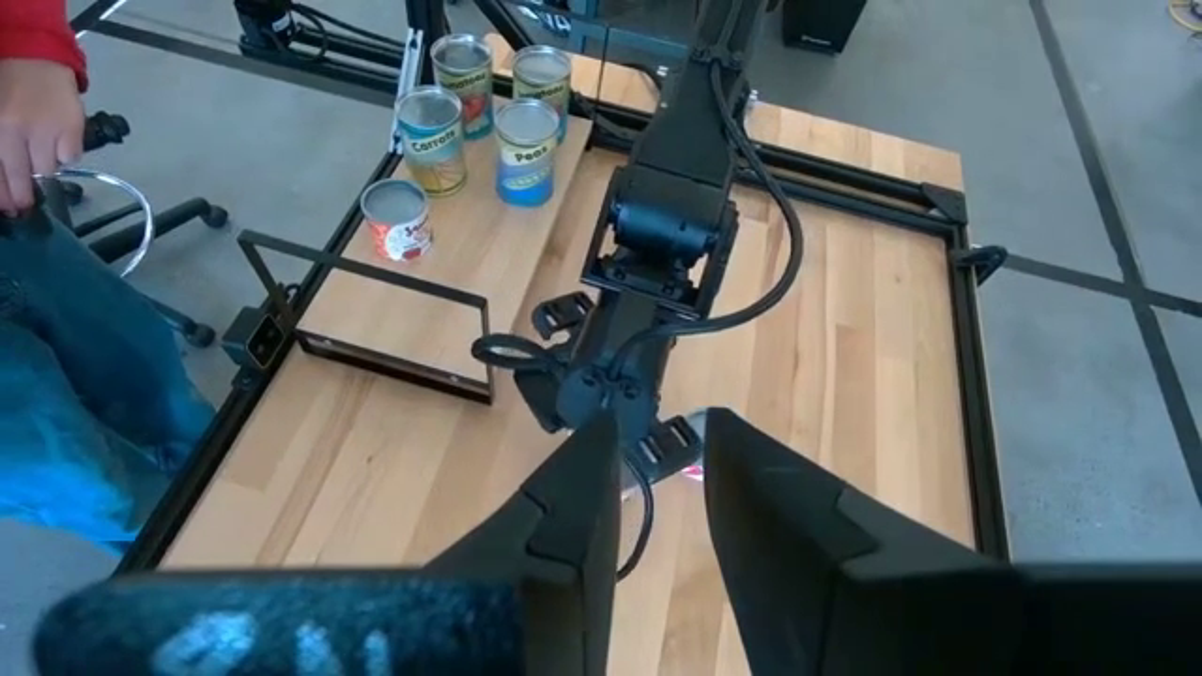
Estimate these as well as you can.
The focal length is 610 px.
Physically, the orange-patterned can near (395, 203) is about 8 centimeters in length.
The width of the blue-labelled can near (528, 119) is 6 centimeters.
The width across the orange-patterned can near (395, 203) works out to 6 centimeters.
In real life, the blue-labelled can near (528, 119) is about 11 centimeters long.
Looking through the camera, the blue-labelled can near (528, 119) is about 64 centimeters away.
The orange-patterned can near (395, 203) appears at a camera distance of 62 centimeters.
